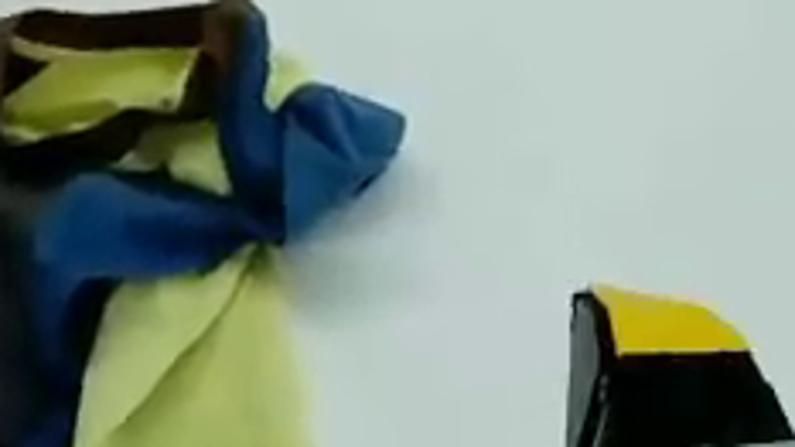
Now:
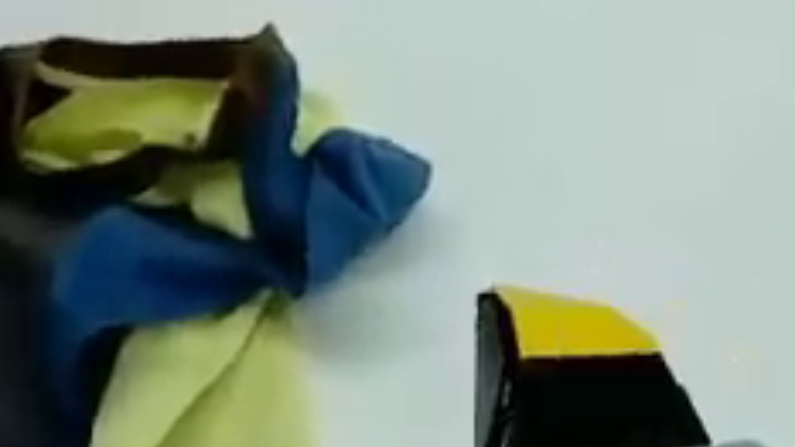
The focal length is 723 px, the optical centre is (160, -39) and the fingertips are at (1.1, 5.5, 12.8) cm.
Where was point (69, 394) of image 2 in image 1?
[56, 356]
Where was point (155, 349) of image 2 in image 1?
[139, 306]
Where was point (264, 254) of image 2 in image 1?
[244, 208]
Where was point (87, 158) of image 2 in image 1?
[64, 127]
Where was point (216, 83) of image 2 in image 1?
[188, 50]
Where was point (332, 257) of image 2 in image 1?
[310, 203]
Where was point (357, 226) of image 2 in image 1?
[333, 172]
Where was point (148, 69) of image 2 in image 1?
[122, 40]
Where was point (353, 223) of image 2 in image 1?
[329, 168]
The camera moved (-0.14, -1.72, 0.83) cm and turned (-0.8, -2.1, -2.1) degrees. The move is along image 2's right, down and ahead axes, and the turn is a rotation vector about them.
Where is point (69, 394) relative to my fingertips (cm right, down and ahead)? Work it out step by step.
Match in image 1: (56, 356)
Lens distortion: too large to triangulate
Estimated depth ≈ 19.4 cm
Right of the camera ≈ -2.8 cm
Down from the camera ≈ 13.4 cm
Offset = (right, down, depth) - fingertips = (-2.8, 13.4, 19.4) - (1.1, 5.5, 12.8) = (-3.9, 7.9, 6.6) cm
Between the fingers? no
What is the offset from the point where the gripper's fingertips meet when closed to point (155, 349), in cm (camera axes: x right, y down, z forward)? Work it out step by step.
Match in image 1: (139, 306)
Lens distortion: too large to triangulate
Estimated depth ≈ 21.8 cm
Right of the camera ≈ -0.2 cm
Down from the camera ≈ 13.1 cm
Offset = (right, down, depth) - fingertips = (-0.2, 13.1, 21.8) - (1.1, 5.5, 12.8) = (-1.3, 7.6, 9.0) cm
Between the fingers? no
